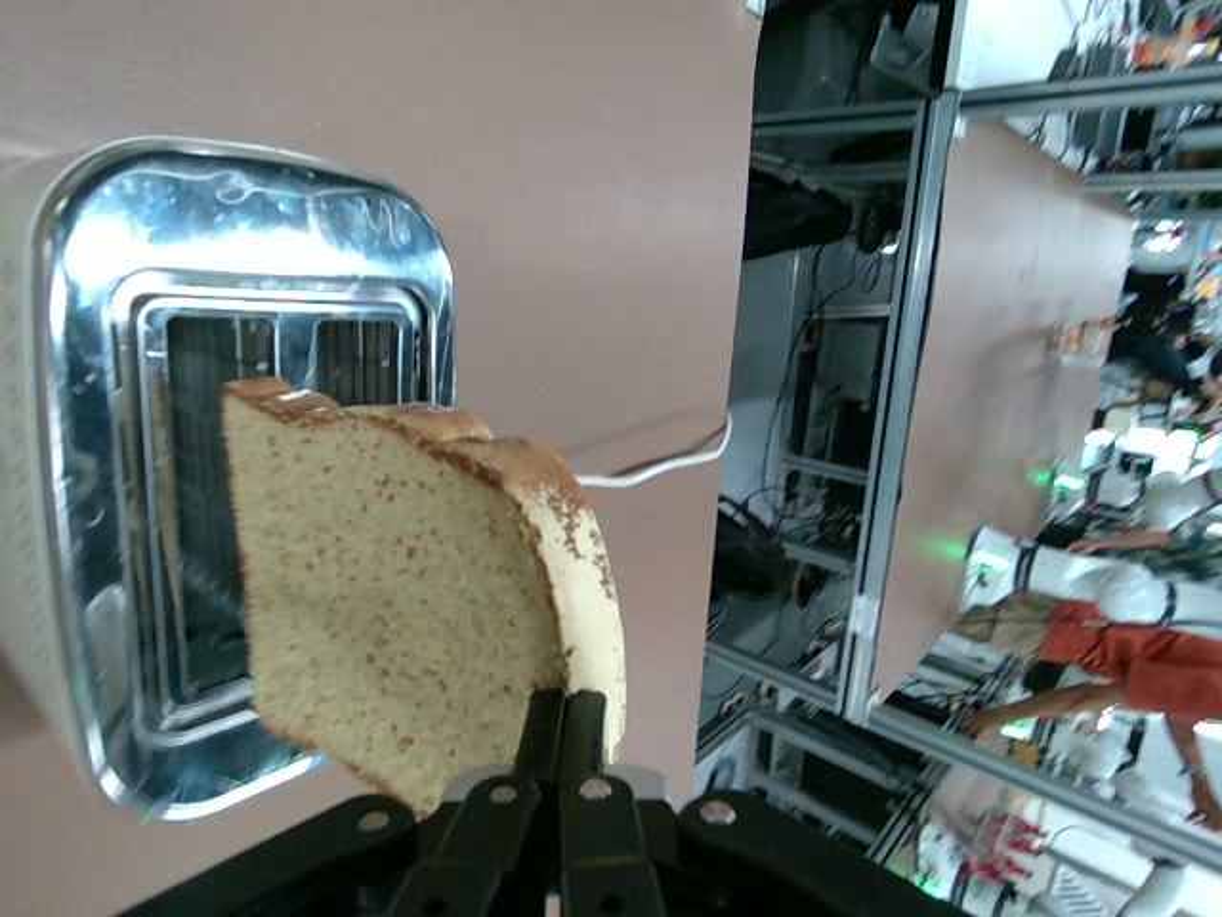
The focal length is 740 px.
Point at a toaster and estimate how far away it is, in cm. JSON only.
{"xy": [172, 268], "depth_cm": 23.1}
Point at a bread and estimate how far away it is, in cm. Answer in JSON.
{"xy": [426, 574], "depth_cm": 17.5}
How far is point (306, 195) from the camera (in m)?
0.26
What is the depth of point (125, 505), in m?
0.24
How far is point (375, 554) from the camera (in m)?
0.19
